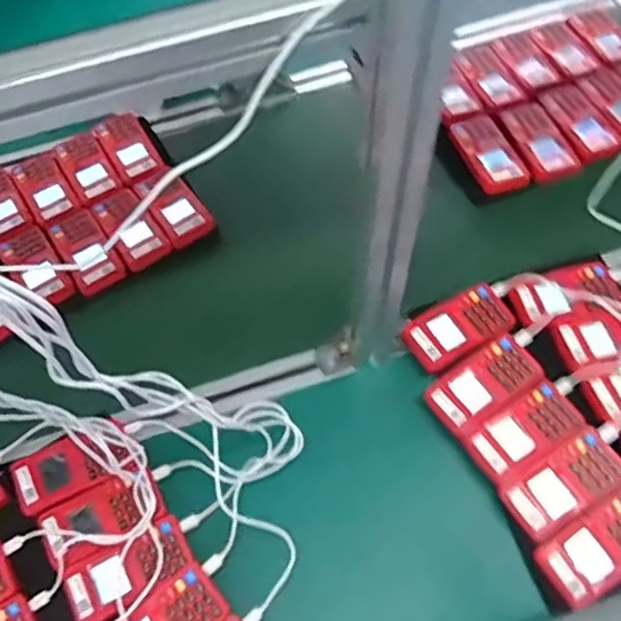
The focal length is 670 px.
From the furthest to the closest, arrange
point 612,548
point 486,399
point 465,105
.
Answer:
point 465,105, point 486,399, point 612,548

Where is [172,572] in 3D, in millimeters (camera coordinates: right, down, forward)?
(-137, 259, 658)

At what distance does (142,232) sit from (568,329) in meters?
0.527

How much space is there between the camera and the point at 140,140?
0.911 metres

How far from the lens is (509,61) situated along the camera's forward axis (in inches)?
38.80

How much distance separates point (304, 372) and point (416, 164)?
380mm

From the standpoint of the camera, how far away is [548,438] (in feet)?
2.340

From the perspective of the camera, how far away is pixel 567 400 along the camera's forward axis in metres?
0.738

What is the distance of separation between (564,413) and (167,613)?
452 millimetres

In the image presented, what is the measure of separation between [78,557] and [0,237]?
416 mm

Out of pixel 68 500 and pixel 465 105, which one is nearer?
pixel 68 500

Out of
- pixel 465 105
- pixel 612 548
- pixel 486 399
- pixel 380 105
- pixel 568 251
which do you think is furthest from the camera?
pixel 465 105

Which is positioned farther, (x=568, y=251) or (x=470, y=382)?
(x=568, y=251)

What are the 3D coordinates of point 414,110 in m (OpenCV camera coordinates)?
(0.066, -0.129, 0.429)

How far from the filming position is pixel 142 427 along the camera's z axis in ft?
2.298

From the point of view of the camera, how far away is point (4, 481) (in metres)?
0.712

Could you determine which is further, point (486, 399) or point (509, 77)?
point (509, 77)

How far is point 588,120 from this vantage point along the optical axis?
3.049 feet

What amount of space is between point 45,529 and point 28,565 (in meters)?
0.040

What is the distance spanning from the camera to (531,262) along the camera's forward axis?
0.858 meters

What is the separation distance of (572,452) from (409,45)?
48.2 centimetres

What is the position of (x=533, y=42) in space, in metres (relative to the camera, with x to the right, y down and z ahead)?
(0.332, -0.400, 1.001)

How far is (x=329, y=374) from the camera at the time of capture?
78.5cm
